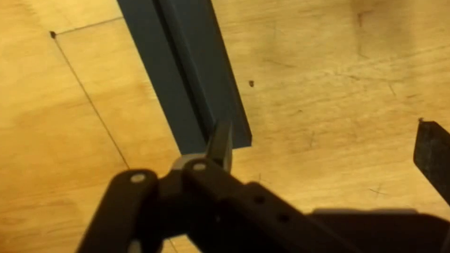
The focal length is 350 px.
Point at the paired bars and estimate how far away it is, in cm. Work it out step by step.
Pixel: (201, 54)
Edges: (144, 66), (223, 42)
Size in the image = √((223 − 144)² + (66 − 42)²) = 83 px
Physical size ≈ 6.5 cm
Distance = focal length × physical size / size in the image = 350 × 6.5 / 83 = 27.4 cm
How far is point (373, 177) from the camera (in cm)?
31.9
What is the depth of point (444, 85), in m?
0.273
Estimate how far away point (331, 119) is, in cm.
29.5
